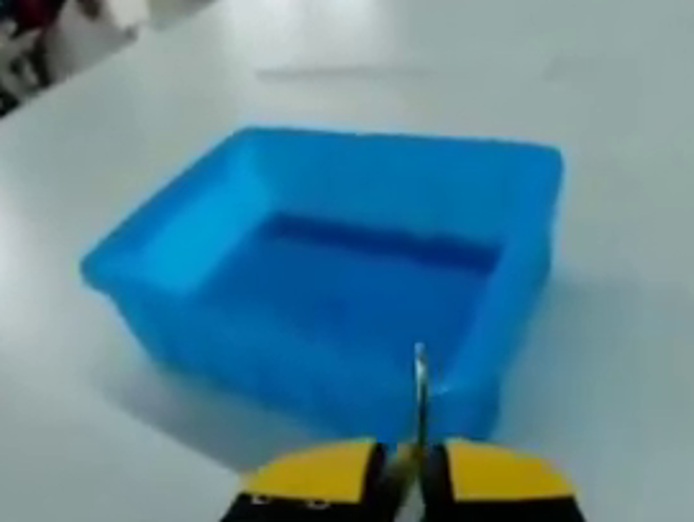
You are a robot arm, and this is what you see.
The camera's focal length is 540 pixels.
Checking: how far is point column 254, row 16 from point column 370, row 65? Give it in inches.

15.2 in

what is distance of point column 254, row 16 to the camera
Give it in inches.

30.0 in

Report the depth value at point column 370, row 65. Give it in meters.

0.470 m

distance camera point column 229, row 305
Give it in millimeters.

248 mm

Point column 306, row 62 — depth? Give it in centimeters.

51.3 cm

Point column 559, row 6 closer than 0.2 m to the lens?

No

